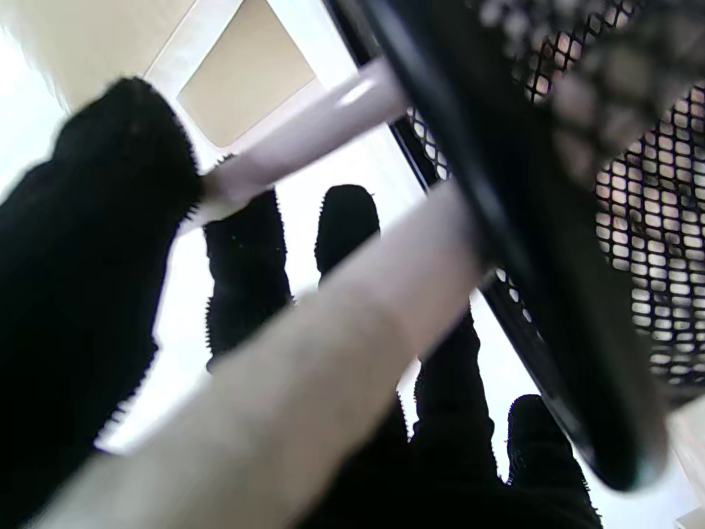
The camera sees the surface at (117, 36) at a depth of 0.355 m.
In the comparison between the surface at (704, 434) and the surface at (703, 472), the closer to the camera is the surface at (704, 434).
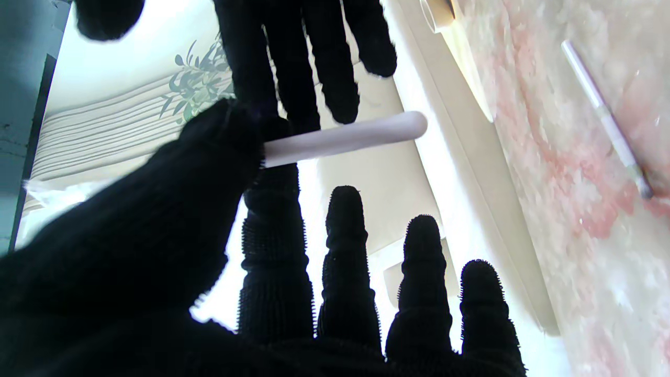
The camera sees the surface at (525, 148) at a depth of 0.417 m.
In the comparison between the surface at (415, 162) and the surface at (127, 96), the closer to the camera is the surface at (415, 162).
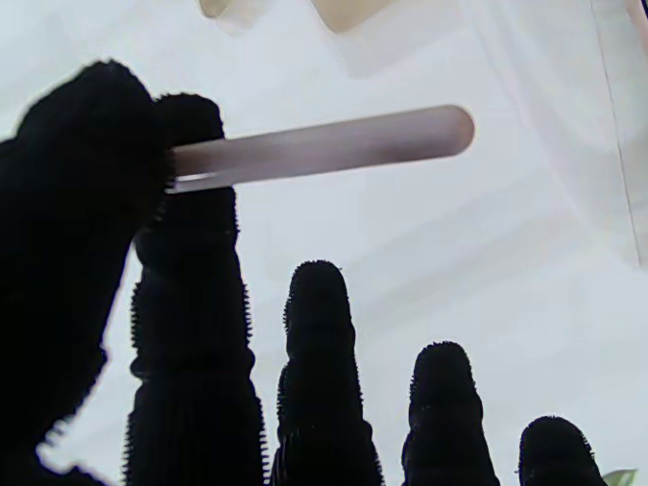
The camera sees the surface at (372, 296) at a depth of 0.546 m.
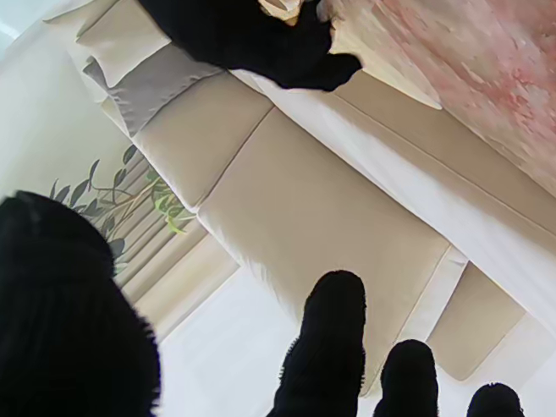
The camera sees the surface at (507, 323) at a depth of 0.492 m.
